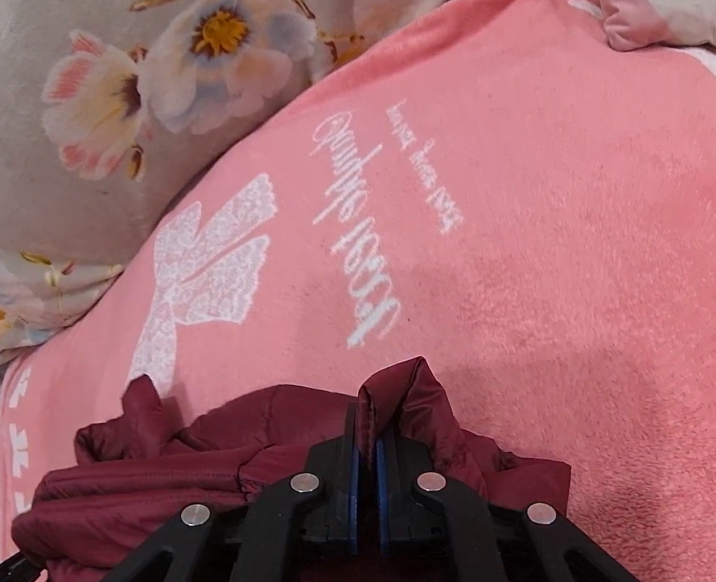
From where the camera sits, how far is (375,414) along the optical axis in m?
0.103

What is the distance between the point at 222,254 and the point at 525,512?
12.23 inches

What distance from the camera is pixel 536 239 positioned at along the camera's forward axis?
0.148m

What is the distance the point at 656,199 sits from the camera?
120 millimetres

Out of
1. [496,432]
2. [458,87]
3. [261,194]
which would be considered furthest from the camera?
[261,194]

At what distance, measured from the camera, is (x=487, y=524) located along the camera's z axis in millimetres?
58

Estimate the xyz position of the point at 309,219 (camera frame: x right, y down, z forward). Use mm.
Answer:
(-37, -55, 264)

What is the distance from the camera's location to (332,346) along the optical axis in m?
0.180

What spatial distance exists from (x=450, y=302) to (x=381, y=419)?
7.3 centimetres

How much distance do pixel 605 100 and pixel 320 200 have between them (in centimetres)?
23.0

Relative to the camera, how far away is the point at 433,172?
21.7 cm

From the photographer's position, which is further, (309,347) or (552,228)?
(309,347)

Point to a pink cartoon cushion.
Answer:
(710, 1)

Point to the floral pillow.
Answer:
[85,87]

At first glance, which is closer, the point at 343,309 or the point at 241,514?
the point at 241,514

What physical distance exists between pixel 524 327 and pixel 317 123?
0.336m

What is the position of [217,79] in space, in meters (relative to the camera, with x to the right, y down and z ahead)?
(-0.169, -0.258, 0.345)

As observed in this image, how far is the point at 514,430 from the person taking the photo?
0.109 m

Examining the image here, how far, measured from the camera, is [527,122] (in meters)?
0.198

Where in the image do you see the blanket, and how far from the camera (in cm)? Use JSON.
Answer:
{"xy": [596, 286], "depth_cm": 11.9}
